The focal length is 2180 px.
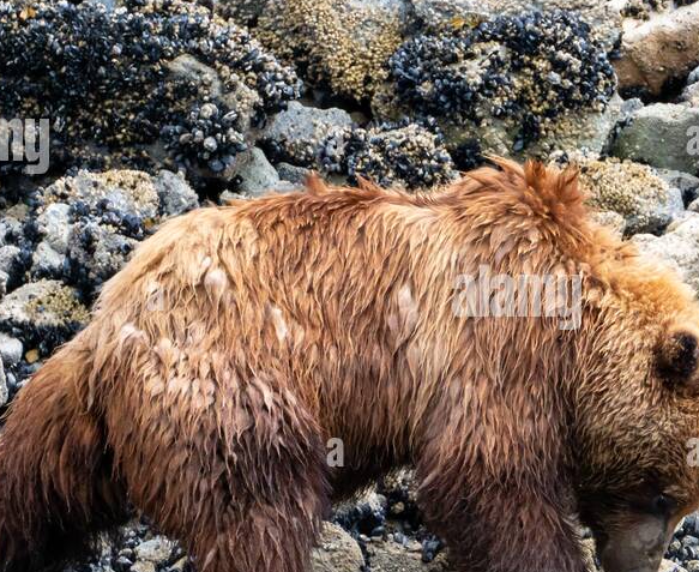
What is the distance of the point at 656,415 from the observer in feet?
30.0

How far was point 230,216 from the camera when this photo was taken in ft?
30.6

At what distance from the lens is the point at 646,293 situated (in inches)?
366

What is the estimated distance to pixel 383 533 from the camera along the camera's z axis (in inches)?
412

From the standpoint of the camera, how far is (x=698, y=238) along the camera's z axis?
38.6 ft

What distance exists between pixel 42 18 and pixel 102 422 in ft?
15.5

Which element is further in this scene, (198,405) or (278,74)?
(278,74)

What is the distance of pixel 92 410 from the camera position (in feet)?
30.0

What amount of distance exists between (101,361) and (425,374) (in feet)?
4.36

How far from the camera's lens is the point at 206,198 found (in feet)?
42.5

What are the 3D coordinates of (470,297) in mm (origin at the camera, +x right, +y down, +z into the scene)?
(507, 50, 9139)

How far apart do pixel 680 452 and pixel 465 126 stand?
4385mm

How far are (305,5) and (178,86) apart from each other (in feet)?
3.88

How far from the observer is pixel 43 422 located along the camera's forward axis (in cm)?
933

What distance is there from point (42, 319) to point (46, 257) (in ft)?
1.51

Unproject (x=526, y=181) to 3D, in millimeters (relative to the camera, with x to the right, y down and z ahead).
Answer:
(763, -450, 9394)

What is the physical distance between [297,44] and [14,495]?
4897 millimetres

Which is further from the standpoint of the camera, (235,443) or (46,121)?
(46,121)

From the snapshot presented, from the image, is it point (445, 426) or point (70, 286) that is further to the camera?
point (70, 286)

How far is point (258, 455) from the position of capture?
882 cm

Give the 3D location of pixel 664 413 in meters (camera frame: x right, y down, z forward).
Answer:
(1.33, 0.54, 9.15)
